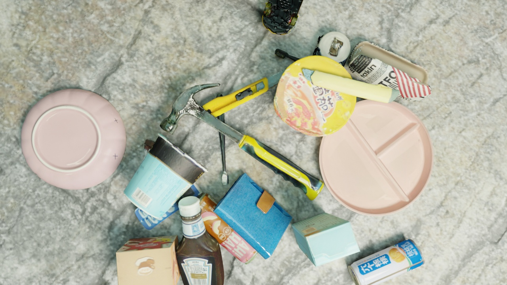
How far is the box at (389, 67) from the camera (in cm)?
70.3
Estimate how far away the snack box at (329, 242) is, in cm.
63.5
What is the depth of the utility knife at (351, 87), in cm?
60.7
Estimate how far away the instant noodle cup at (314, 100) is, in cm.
66.7
